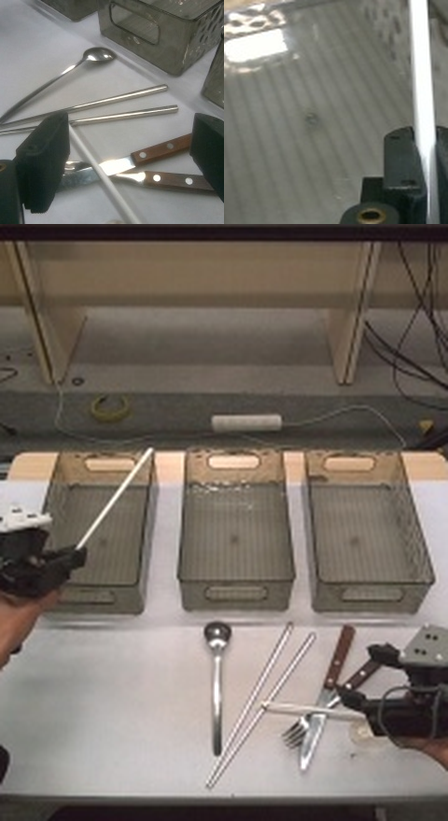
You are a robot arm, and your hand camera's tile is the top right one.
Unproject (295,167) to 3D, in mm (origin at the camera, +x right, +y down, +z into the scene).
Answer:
(-23, 34, 225)

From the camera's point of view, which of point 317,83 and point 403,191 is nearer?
point 403,191

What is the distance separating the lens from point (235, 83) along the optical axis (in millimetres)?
267

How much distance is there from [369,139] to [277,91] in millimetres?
74

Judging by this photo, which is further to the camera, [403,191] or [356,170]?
[356,170]

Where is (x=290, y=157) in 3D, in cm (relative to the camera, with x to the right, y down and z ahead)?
(-2.7, 2.8, 22.9)

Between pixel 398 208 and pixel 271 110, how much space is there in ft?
0.61

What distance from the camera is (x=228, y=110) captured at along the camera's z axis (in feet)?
0.83

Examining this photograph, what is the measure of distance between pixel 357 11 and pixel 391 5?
0.07m

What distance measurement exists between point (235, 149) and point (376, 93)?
100mm

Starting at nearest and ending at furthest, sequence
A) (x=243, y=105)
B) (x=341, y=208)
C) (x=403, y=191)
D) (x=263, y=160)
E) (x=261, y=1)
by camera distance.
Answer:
(x=403, y=191)
(x=341, y=208)
(x=263, y=160)
(x=243, y=105)
(x=261, y=1)

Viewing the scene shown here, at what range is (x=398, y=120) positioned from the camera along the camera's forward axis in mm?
244

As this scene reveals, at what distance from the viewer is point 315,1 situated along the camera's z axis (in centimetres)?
32.3

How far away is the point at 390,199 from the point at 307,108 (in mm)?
178

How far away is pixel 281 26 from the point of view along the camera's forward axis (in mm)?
304

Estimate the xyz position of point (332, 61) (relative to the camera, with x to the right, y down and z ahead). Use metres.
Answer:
(-0.001, -0.037, 0.278)

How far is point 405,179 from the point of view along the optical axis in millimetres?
81

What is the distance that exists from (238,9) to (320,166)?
0.16 metres

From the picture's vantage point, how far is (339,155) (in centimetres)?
22.8

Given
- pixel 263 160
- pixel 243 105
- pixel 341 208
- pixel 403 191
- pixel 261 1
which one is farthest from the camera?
pixel 261 1

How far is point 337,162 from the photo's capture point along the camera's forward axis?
22.6 centimetres

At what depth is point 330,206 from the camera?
208 mm
